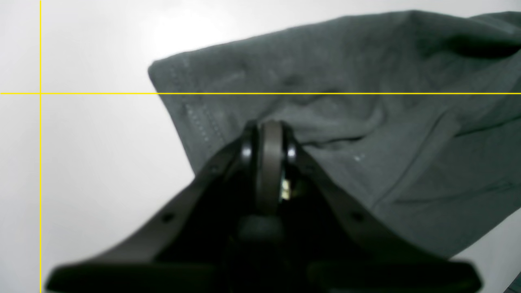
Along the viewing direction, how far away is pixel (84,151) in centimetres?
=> 7.0
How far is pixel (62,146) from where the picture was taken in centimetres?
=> 6.9
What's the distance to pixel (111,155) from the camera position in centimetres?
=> 7.2
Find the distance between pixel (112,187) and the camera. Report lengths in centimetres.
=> 7.5
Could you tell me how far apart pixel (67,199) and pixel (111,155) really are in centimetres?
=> 2.1
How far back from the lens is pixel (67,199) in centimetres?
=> 7.2
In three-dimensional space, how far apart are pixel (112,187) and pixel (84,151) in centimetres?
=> 1.5
